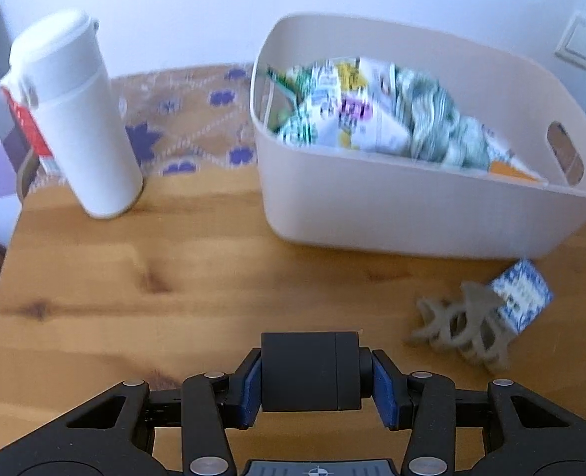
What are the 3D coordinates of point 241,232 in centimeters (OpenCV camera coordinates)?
(-4.1, -0.5, 29.9)

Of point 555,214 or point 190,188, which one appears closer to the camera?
point 555,214

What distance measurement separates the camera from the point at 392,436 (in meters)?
0.22

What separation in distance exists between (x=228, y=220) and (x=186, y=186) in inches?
1.99

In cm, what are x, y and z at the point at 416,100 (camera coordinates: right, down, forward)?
(7.1, -8.4, 20.2)

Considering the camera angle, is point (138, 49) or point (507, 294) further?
point (138, 49)

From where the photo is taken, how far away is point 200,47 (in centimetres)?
41.8

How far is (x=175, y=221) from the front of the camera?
0.28 meters

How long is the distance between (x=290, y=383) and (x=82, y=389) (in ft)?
0.51

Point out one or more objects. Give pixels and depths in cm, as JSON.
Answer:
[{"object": "wooden table", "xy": [171, 287], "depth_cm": 25.2}, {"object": "white thermos", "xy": [72, 114], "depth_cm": 19.4}, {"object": "small blue-white packet", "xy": [522, 295], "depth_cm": 25.9}, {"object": "bin", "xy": [420, 203], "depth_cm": 22.3}]

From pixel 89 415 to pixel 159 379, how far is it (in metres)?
0.15

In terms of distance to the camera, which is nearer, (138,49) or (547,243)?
(547,243)

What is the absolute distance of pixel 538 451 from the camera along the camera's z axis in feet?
0.17

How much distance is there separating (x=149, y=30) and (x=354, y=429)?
465mm

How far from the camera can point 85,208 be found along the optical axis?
0.26m

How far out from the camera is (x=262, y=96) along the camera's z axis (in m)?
0.23

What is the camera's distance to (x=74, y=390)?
0.19m

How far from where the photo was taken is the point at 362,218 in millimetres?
245
